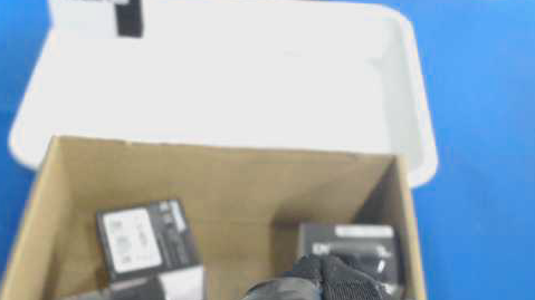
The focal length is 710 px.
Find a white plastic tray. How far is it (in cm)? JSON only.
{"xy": [247, 86], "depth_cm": 54.5}
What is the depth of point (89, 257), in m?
0.422
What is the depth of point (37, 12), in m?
0.578
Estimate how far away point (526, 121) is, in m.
0.559
